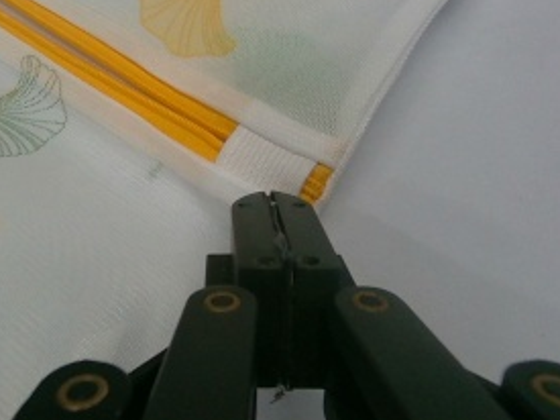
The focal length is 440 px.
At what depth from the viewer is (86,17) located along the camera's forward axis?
0.138 m

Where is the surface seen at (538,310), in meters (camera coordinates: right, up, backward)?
(0.058, -0.023, -0.106)

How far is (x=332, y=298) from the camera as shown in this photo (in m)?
0.071

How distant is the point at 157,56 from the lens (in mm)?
131

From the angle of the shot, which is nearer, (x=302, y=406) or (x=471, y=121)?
(x=302, y=406)

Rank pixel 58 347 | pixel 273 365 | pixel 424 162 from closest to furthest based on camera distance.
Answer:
1. pixel 273 365
2. pixel 58 347
3. pixel 424 162

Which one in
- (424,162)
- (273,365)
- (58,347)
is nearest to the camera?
(273,365)

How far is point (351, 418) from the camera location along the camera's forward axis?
0.216 feet

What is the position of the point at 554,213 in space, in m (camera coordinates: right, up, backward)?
(0.065, -0.001, -0.113)

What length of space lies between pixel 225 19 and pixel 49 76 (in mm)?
59

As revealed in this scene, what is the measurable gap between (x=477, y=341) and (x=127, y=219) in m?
0.091

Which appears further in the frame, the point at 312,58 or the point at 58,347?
the point at 312,58

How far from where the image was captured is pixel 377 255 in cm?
11.1

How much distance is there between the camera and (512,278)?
0.356 feet

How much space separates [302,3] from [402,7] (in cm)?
2.9

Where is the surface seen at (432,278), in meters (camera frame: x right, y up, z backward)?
(0.036, -0.016, -0.109)

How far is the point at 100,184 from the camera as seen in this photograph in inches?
5.01

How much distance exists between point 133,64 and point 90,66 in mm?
15

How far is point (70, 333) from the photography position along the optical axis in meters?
0.098

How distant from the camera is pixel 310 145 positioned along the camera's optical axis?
0.349 feet

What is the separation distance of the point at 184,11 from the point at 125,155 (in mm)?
49

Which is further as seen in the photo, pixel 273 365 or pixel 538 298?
pixel 538 298

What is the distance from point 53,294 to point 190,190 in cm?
5.0
